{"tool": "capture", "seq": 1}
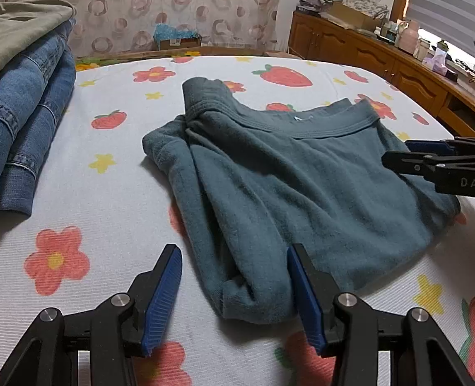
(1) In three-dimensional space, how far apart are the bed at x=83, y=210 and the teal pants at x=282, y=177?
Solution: 0.12 m.
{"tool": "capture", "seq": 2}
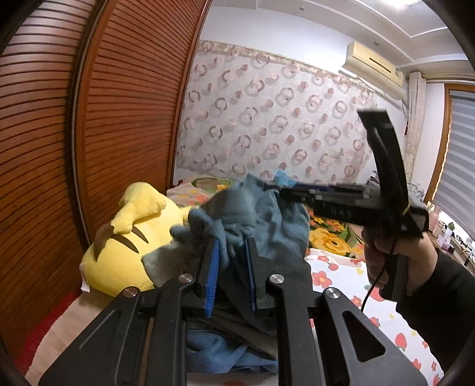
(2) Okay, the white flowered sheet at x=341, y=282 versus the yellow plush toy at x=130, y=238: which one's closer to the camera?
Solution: The white flowered sheet.
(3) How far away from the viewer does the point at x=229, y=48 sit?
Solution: 1.46 m.
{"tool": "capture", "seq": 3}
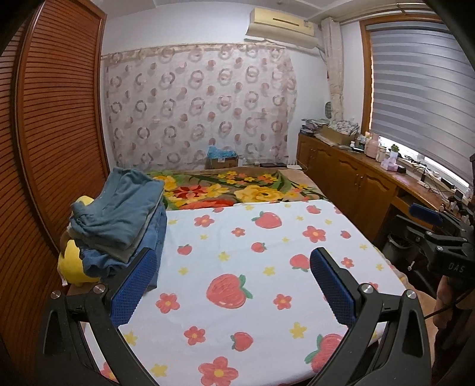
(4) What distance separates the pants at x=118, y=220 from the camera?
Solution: 0.27 m.
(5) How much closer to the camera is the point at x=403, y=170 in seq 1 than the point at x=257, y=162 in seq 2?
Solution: 1.77 m.
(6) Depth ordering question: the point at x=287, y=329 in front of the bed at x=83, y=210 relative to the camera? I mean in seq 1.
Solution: Yep.
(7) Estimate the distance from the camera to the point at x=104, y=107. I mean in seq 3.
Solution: 1.53 m.
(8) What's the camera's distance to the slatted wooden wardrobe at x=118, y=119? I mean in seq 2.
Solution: 0.48 m.
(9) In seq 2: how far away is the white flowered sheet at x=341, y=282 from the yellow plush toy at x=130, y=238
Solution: 0.48 m.
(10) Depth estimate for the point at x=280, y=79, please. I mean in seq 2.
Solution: 1.55 m.
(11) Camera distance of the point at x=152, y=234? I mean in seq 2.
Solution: 0.45 m.
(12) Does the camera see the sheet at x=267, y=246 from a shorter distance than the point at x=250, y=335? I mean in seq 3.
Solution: Nope.
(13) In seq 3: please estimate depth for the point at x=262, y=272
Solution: 0.34 m.
